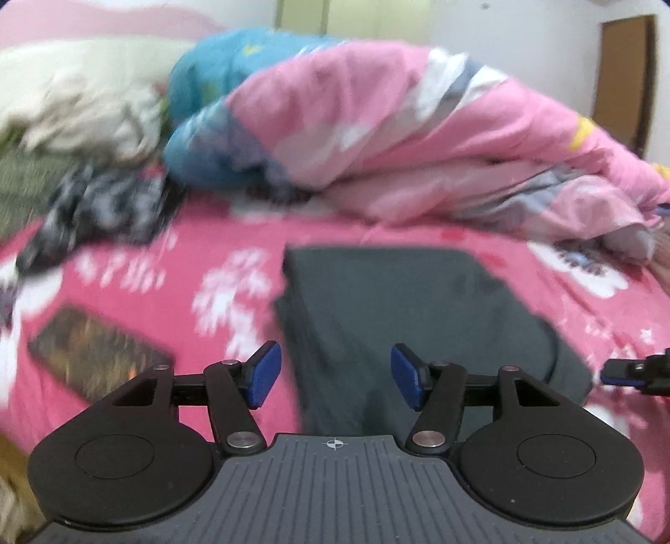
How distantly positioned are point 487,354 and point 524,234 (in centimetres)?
40.2

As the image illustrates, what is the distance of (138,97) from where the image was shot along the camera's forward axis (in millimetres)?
496

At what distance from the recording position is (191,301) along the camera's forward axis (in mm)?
277

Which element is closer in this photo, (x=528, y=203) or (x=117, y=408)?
(x=117, y=408)

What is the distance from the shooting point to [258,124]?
36.4 centimetres

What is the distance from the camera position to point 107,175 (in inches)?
17.84

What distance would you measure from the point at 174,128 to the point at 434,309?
67.0cm

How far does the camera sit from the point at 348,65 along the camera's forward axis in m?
0.349

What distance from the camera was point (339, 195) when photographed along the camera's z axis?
1.647 feet

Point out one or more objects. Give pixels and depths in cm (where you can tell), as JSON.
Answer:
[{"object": "dark grey garment", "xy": [398, 314], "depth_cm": 22.8}, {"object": "dark phone", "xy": [96, 355], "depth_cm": 19.7}, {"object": "pink flowered bed sheet", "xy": [167, 284], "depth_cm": 29.5}, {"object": "brown door", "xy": [624, 79]}]

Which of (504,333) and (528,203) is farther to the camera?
(528,203)

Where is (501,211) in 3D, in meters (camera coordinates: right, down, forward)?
(0.292, -0.114, 0.493)

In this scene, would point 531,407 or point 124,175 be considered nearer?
point 531,407

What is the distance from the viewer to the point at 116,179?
0.442 metres

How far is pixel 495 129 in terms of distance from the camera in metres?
0.405

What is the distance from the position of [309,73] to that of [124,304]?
355 millimetres

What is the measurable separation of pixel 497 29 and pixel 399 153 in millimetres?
2502

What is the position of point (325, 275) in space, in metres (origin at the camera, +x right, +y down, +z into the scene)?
(-0.008, -0.001, 0.246)
